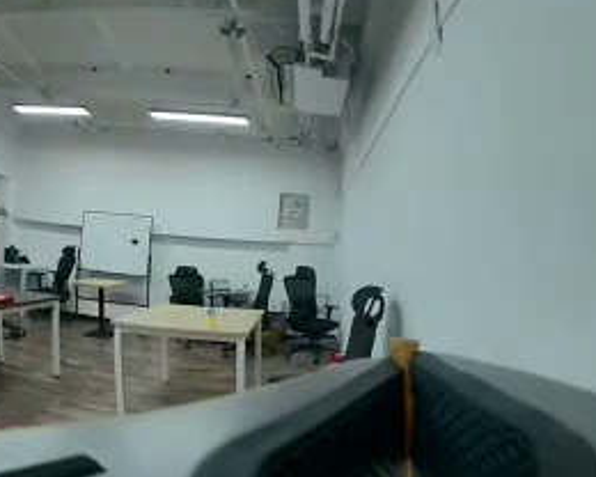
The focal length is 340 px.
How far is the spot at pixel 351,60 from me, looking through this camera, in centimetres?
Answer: ~276.8 cm
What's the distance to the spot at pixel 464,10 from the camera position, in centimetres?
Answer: ~81.6 cm
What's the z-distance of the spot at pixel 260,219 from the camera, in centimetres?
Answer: ~537.5 cm
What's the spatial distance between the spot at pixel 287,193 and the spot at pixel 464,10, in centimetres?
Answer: ~459.9 cm
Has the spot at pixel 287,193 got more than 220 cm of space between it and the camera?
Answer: yep
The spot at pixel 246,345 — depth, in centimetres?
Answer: ~468.9 cm
